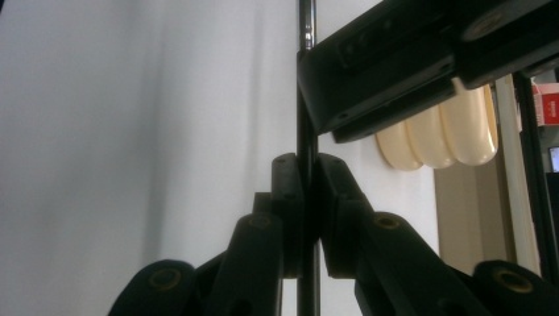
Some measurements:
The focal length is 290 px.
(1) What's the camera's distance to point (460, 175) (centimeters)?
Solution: around 141.2 centimeters
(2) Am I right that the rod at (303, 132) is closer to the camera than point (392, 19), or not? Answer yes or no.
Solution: no
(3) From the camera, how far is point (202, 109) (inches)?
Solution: around 5.7 inches
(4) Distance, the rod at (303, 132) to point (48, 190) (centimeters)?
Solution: around 8.9 centimeters
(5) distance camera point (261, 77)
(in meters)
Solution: around 0.178 meters
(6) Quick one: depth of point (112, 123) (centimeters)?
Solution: around 11.2 centimeters
